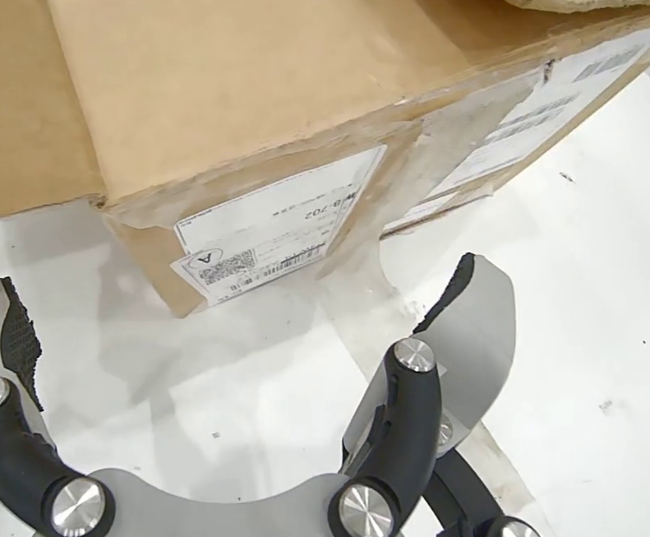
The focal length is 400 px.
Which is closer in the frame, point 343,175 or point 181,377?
point 343,175

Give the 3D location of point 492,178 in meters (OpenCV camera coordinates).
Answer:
(0.098, -0.054, 0.258)

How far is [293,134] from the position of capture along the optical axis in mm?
108

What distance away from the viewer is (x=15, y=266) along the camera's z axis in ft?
0.716

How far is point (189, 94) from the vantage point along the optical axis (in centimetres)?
10.4

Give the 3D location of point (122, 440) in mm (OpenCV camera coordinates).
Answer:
(-115, 99, 210)

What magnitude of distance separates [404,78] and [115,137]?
0.282ft

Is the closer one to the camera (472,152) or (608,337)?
(472,152)

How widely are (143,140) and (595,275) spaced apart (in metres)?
0.315

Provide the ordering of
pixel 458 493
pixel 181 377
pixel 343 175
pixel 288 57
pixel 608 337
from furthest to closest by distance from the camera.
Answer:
pixel 608 337, pixel 181 377, pixel 343 175, pixel 288 57, pixel 458 493

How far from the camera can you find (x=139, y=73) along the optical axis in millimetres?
103

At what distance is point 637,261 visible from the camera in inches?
12.48

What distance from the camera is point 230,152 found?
4.02 inches

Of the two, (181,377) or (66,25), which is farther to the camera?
(181,377)

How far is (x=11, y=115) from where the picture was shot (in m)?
0.088

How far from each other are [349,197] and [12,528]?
0.799ft

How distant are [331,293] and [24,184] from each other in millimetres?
198

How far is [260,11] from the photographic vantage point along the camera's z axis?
11.8 centimetres

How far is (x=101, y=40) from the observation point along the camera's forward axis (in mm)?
104

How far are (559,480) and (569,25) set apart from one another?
0.242 meters

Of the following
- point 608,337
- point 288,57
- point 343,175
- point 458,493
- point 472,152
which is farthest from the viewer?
point 608,337

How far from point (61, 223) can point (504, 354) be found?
26.0cm

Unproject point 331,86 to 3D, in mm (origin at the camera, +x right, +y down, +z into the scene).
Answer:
(1, -52, 114)
